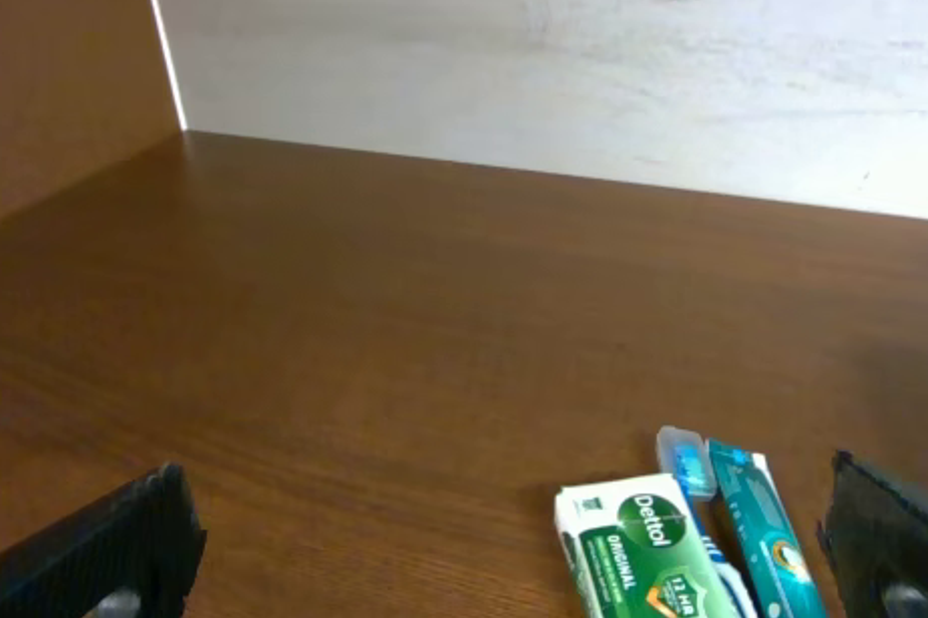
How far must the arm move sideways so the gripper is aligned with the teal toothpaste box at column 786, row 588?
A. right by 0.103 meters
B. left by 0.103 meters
A.

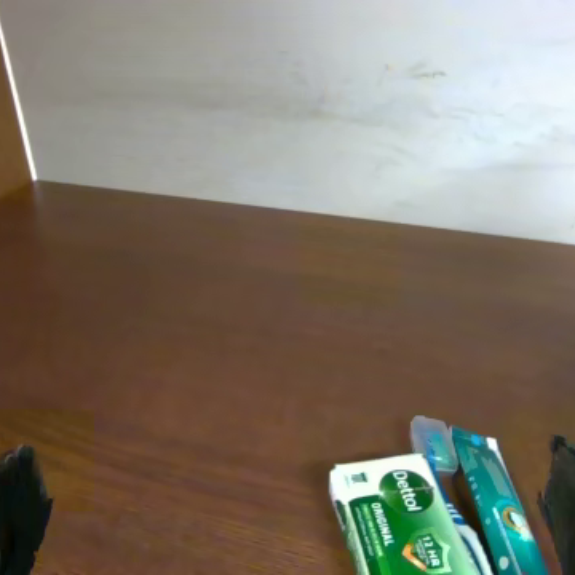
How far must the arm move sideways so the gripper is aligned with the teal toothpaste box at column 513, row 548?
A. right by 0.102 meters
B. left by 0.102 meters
A.

